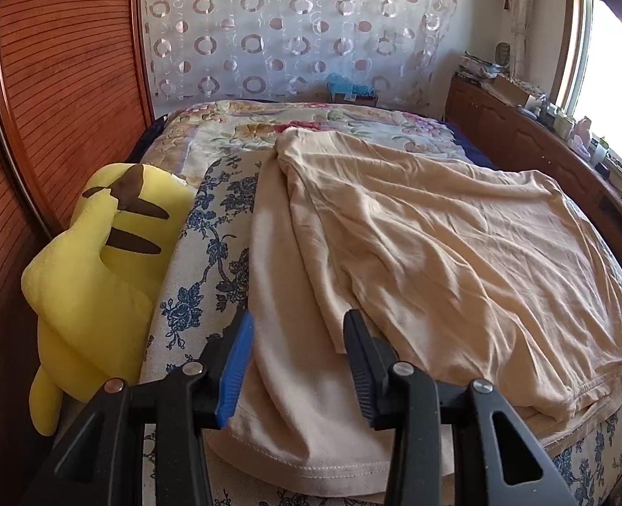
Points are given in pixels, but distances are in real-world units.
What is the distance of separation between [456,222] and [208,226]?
0.23 metres

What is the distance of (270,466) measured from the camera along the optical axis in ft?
0.30

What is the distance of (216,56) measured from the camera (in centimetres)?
140.4

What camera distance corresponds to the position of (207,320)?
158mm

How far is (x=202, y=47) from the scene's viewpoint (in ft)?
4.39

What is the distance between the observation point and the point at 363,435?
11.1 cm

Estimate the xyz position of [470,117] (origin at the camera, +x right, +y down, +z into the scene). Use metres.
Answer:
(1.171, -0.973, 1.565)

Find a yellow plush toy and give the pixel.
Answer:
(97, 273)

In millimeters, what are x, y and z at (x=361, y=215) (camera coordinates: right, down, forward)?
(37, -27, 193)

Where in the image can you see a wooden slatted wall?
(40, 109)

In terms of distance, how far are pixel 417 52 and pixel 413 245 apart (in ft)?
6.71

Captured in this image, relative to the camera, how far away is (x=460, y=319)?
0.466ft

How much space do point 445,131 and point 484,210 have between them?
118.2 centimetres

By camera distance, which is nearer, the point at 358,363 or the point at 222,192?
the point at 358,363

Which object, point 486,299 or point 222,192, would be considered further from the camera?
point 222,192

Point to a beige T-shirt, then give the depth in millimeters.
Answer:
(438, 255), 170 millimeters

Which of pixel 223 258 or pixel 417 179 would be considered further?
pixel 417 179

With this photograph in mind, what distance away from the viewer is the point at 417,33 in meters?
1.35

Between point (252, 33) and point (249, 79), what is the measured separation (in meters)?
0.34

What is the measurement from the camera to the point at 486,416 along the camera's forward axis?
53 millimetres
